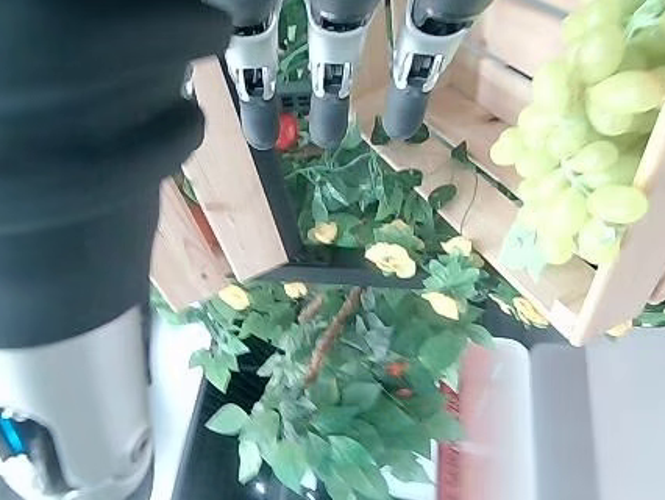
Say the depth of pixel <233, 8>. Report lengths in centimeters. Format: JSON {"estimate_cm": 10.9}
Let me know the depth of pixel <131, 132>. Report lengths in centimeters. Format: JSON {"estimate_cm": 5.8}
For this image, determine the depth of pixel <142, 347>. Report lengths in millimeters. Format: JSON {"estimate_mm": 82}
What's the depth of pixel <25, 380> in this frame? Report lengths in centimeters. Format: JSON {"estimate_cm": 6.9}
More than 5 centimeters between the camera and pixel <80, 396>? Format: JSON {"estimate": true}
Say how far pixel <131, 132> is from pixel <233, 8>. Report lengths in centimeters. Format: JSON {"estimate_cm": 6.4}
